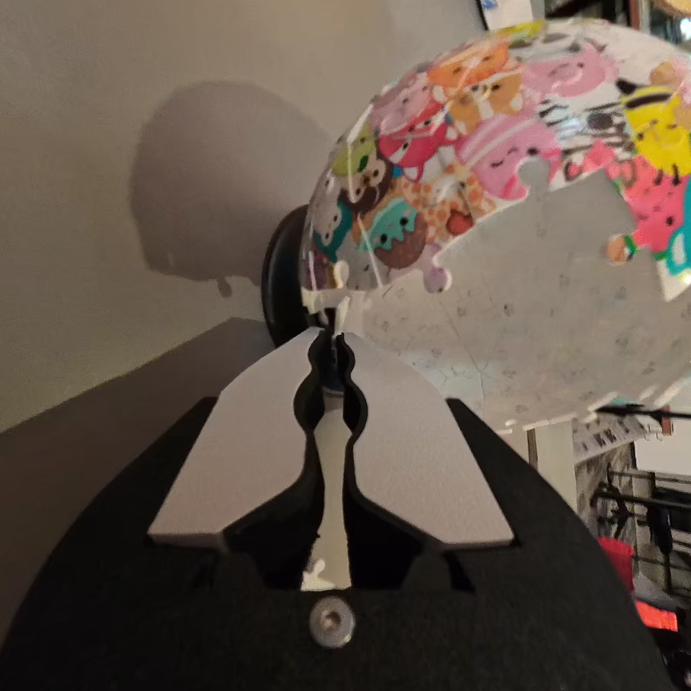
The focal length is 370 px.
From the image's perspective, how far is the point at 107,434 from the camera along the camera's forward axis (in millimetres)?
103

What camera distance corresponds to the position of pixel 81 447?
3.87 inches

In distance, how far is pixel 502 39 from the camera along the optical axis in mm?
88

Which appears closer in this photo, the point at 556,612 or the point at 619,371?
the point at 556,612

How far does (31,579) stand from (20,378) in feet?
0.166

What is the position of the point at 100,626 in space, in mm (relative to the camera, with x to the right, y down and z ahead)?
(-34, 39, 48)

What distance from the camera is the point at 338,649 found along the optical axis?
4.5 centimetres

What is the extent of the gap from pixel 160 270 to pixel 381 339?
0.243 feet

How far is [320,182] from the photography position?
0.109m

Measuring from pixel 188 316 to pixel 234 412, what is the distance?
0.171 feet

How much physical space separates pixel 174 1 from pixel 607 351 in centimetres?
17.3

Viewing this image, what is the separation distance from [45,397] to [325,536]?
121 millimetres

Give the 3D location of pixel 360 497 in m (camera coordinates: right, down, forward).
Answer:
(0.003, 0.029, 0.068)

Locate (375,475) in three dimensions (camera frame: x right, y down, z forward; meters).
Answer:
(0.006, 0.026, 0.073)

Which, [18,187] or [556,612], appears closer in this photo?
[556,612]

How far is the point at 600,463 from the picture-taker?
4037mm

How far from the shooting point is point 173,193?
4.90 inches

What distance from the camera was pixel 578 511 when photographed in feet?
10.823

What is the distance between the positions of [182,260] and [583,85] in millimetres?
113

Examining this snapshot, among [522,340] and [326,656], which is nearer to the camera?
[326,656]

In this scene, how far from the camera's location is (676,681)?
6.398 feet
